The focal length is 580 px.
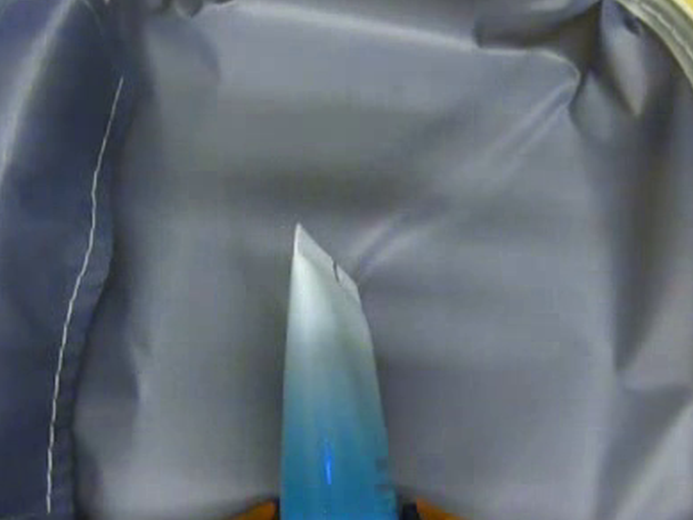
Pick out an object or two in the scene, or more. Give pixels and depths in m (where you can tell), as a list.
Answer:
- blue tube [332, 467]
- open suitcase [467, 218]: 0.176 m

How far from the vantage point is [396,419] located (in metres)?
0.151

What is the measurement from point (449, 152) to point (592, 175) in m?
0.054

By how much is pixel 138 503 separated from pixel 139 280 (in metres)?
0.070

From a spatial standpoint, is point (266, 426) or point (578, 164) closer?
point (266, 426)

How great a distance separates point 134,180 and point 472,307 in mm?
113

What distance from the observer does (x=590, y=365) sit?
16.2 centimetres

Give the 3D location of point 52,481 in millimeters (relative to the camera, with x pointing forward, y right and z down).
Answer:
(97, -61, 52)

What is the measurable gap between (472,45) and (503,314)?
11.7cm

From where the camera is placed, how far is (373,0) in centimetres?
18.5

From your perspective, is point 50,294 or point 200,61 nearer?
point 50,294

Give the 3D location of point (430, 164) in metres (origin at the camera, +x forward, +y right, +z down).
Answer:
(0.181, 0.027, -0.035)

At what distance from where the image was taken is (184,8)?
177 millimetres

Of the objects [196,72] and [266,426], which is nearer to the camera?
[266,426]

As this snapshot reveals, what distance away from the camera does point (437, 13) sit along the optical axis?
18.8 centimetres

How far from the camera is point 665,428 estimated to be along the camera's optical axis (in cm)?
14.4

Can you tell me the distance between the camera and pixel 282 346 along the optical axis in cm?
14.9

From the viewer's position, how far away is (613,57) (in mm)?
179
